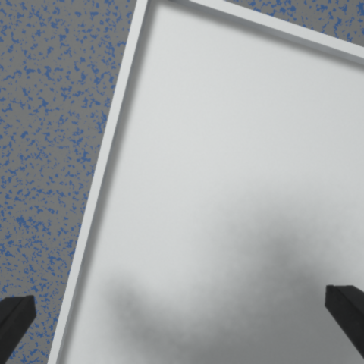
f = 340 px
Q1. Does the camera see pixel 247,199 from a shorter distance than pixel 3,308? Answer in JSON.
A1. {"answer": false}

Q2. Estimate how far from the lens the tray near 273,192 is. I need it in inches. Answer in JSON.
A2. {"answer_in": 6.4}

Q3. Depth to pixel 323,73, please. I need it in inches. Answer in JSON.
A3. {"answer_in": 5.9}

